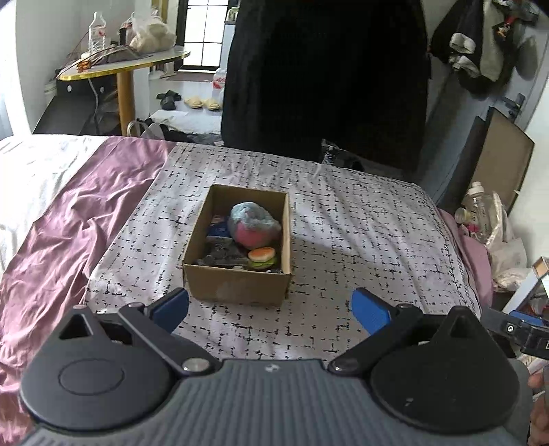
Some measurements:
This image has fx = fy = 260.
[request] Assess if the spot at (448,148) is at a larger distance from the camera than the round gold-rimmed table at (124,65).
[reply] Yes
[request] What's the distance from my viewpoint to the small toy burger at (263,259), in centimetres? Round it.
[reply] Its depth is about 44 cm.
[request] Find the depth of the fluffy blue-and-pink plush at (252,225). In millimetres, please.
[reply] 441 mm from the camera.
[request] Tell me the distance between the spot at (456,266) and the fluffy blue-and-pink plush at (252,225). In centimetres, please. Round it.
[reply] Around 56 cm.
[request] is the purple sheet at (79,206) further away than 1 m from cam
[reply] No
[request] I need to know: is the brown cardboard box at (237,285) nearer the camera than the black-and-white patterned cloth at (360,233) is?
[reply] Yes
